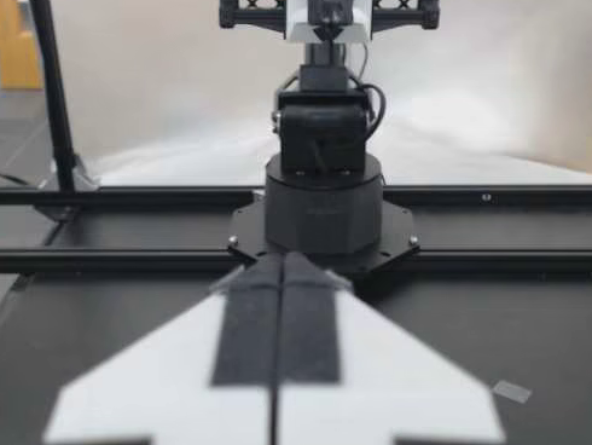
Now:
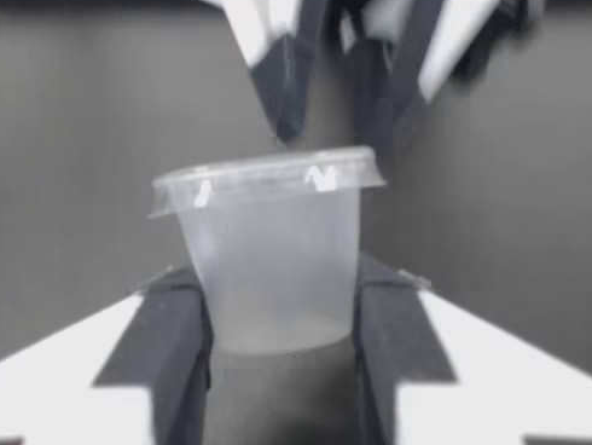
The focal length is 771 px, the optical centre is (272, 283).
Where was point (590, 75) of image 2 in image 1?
[472, 322]
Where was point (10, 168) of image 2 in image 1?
[41, 398]
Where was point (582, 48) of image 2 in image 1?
[467, 302]
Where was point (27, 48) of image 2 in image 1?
[49, 303]
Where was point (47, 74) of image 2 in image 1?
[66, 323]
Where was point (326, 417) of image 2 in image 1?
out of view
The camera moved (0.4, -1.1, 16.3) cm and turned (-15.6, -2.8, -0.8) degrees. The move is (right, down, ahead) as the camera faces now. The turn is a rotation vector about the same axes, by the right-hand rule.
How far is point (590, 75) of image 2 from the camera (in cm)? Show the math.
Match in image 1: (472, 322)
Lens distortion: small
Without the rotation = (472, 322) rotated by (15.6, 2.8, 0.8) degrees = (519, 111)
Disparity in x = 519 - 590 = -71 px
Pixels from centre = 519 - 272 = 247 px
Depth = (focal length * move right - pixels from centre * move ahead) / disparity = (771 * 0.4 - 247 * 16.3) / (-71) = (308.4 - 4026.1) / (-71) = -3717.7 / (-71) = 52.4 cm
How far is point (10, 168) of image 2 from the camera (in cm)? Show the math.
Match in image 1: (41, 398)
Lens distortion: small
Without the rotation = (41, 398) rotated by (15.6, 2.8, 0.8) degrees = (82, 184)
Disparity in x = 82 - 10 = 72 px
Pixels from centre = 82 - 272 = -190 px
Depth = (focal length * move right - pixels from centre * move ahead) / disparity = (771 * 0.4 - (-190) * 16.3) / 72 = (308.4 - (-3097)) / 72 = 3405.4 / 72 = 47.3 cm
